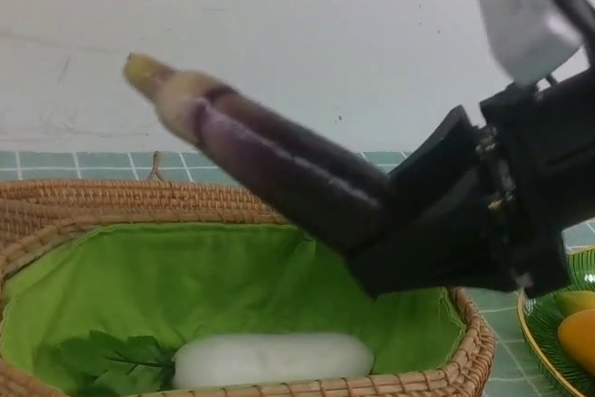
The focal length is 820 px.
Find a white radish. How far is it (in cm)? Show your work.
Position in the image: (226, 359)
Edge pixels: (174, 363), (369, 351)
Size in the image = sqrt((369 - 174)^2 + (363 - 351)^2) = 195 px
Real size ≈ 11.9 cm
Distance = focal length * real size / size in the image = 820 * 11.9 / 195 = 50.0 cm
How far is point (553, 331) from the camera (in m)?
0.638
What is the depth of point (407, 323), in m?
0.493
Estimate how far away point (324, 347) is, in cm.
50.0
